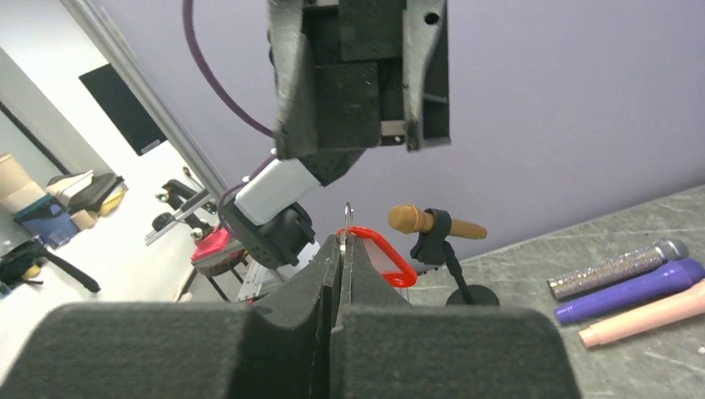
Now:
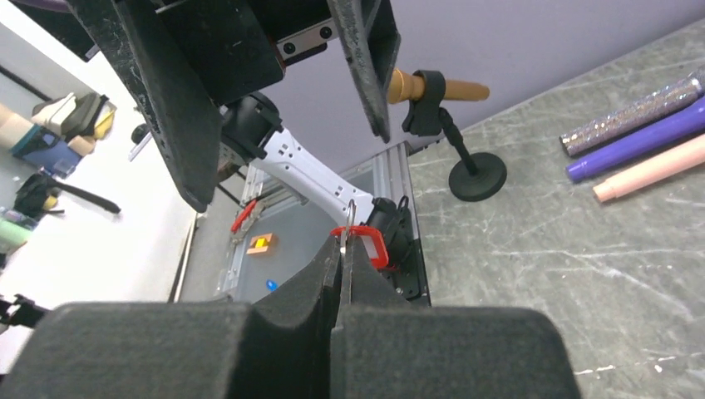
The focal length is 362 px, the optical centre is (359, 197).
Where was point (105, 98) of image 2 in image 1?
[120, 179]
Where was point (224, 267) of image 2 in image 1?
hidden
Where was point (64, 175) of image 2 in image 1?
[56, 246]
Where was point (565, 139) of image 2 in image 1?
[552, 283]
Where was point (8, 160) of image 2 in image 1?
[7, 223]
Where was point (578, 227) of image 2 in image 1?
hidden
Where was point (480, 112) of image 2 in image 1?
[477, 248]
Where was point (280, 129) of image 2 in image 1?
[312, 241]
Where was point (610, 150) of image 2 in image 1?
[592, 299]
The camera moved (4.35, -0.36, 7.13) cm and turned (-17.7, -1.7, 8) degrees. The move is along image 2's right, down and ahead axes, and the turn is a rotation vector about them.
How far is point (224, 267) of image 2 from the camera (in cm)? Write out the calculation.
Same point in image 1: hidden, so can't triangulate
Estimated depth: about 99.5 cm
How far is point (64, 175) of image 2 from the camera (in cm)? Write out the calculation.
Same point in image 1: (56, 246)
Lens distortion: small
Without the rotation = (56, 246) rotated by (17.7, 1.7, -8) degrees = (79, 174)
Parallax in x = 79 - 64 = 15 px
Pixels from centre = 79 - 359 = -280 px
Depth = (focal length * move right - pixels from centre * move ahead) / parallax = (362 * 4.35 - (-280) * 7.13) / 15 = (1574.7 - (-1996.4)) / 15 = 3571.1 / 15 = 238.1 cm
